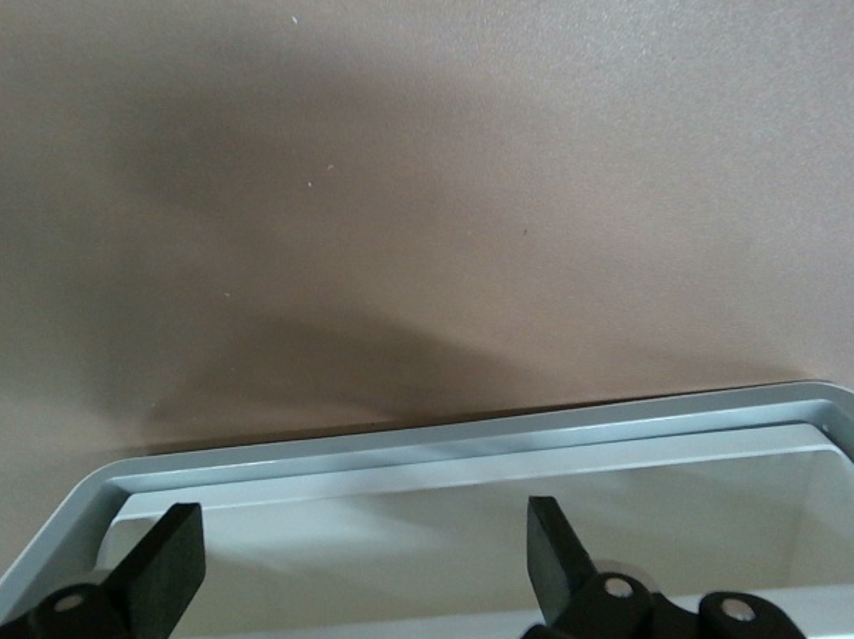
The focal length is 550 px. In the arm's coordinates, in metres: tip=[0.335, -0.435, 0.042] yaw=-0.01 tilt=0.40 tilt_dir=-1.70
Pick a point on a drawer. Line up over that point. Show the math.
Drawer: pixel (442, 455)
Going straight down, the gripper lands at: (382, 409)
Gap right in the picture ≈ 0.023 m
Gap up in the picture ≈ -0.007 m
Picture right, in the arm's axes = (cos(yaw), sin(yaw)) = (cos(-0.01), sin(-0.01)) = (1.000, -0.010)
Picture up, in the arm's axes = (-sin(yaw), cos(yaw)) = (0.010, 1.000)
Move = gap right × picture right + gap up × picture up = 0.023 × (1.000, -0.010) + (-0.007) × (0.010, 1.000) = (0.023, -0.007) m
Goal = tip + move = (0.335, -0.435) + (0.023, -0.007) = (0.358, -0.442) m
Length of the move = √(0.023² + (-0.007)²) = 0.024 m
Lined up to begin with (within 0.02 m)? 0.024 ≥ 0.02, so no
